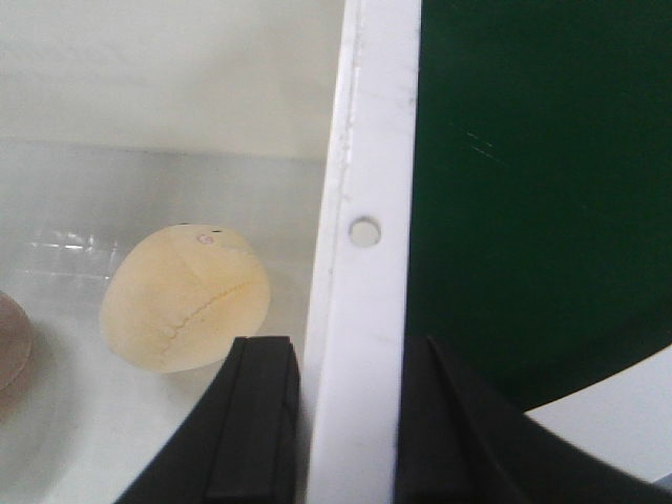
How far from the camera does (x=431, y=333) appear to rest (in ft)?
1.221

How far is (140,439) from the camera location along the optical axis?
0.300 metres

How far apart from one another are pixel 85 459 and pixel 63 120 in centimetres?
21.3

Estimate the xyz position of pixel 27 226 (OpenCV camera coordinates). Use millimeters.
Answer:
(-212, -6, 362)

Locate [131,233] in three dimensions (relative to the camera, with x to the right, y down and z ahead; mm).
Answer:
(-137, -1, 352)

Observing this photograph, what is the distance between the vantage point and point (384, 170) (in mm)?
109

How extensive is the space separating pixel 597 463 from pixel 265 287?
0.736 feet

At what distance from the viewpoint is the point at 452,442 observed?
0.078m

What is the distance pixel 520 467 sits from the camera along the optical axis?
0.067 metres

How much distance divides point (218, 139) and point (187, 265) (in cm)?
11.9

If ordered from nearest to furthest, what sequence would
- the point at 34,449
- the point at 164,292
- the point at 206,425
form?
the point at 206,425
the point at 164,292
the point at 34,449

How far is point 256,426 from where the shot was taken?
83 mm

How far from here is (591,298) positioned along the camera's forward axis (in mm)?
382

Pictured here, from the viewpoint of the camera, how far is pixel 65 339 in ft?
1.075

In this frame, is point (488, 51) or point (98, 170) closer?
point (98, 170)

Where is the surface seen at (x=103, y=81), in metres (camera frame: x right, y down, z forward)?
(-0.131, -0.088, 0.297)

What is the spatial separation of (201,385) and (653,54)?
47.6cm

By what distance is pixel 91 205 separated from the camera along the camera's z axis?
36.2 centimetres

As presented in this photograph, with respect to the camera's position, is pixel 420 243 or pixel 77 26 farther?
pixel 420 243

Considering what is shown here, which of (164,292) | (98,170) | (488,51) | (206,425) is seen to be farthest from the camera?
(488,51)

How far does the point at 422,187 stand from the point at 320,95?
6.55 inches

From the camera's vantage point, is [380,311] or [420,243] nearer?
[380,311]

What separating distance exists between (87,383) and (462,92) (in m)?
0.376
